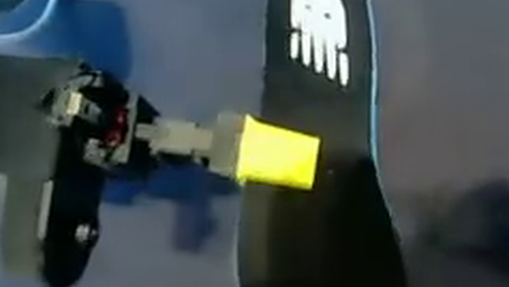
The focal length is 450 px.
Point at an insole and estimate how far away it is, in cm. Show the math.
Location: (319, 193)
Edge pixels: (243, 197), (377, 180)
Span in pixels = √((377 - 243)² + (197 - 180)²) = 135 px
Actual span ≈ 6.6 cm
Depth = focal length · actual span / span in pixels = 450 · 6.6 / 135 = 22.0 cm
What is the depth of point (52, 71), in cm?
19.5
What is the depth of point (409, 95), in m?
0.412
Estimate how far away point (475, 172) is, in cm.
38.7
